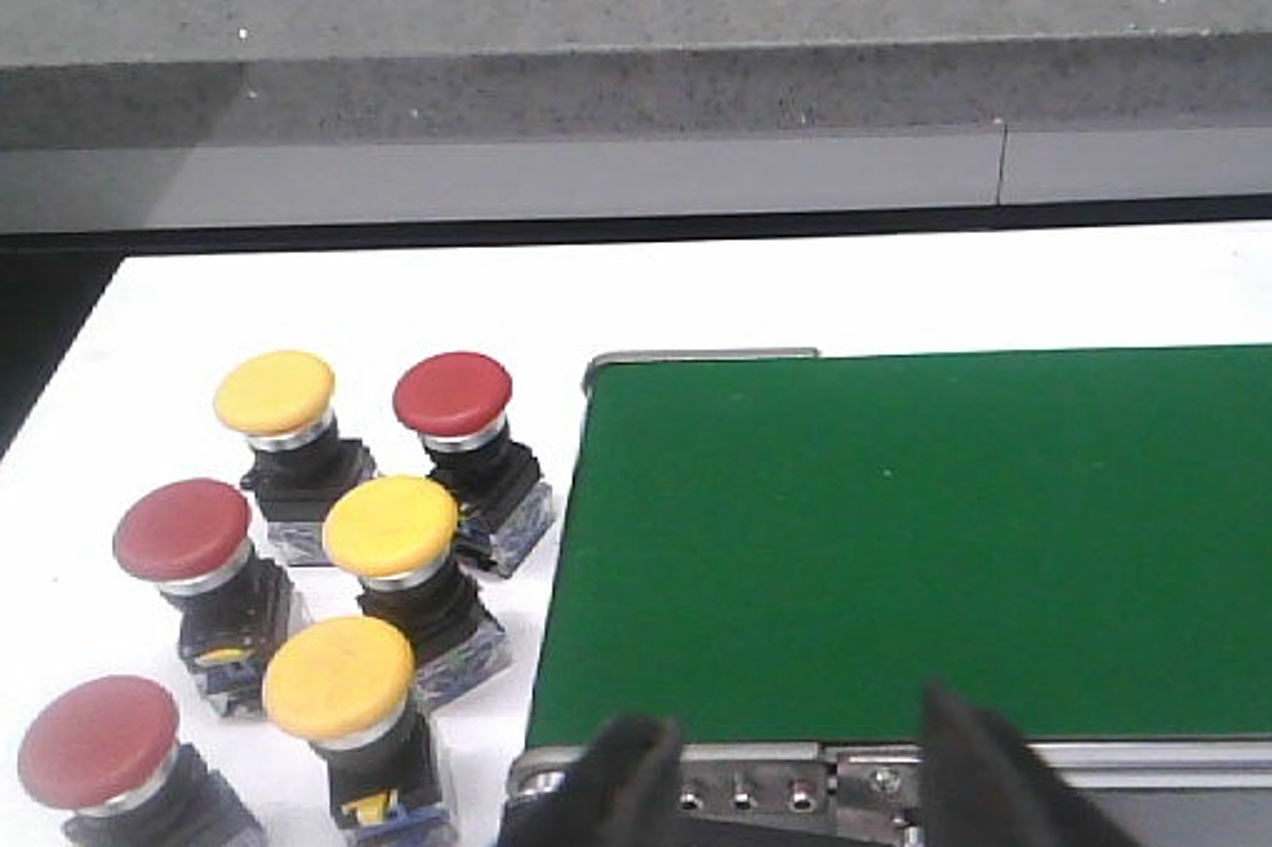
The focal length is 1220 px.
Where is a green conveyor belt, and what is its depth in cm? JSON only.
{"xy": [1048, 538], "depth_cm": 35.3}
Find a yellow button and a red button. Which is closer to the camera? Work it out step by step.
Yellow button: pixel (338, 678), depth ≈ 32.2 cm
Red button: pixel (453, 396), depth ≈ 39.6 cm
Depths: 32.2 < 39.6
Closer to the camera: yellow button
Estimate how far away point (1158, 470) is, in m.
0.370
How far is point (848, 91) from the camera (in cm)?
52.0
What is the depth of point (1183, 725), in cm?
30.9
